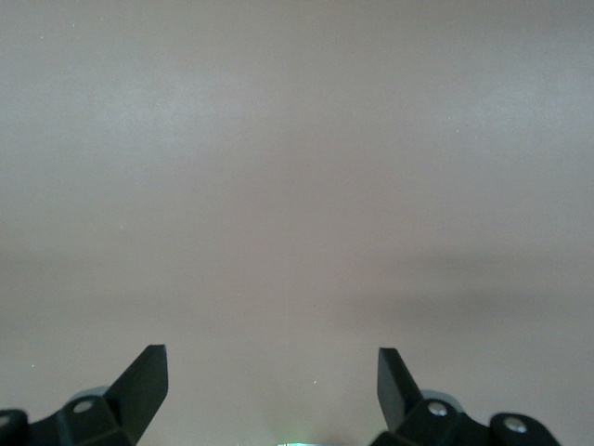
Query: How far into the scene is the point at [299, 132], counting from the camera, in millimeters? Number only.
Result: 561
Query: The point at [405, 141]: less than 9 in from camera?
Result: Nope
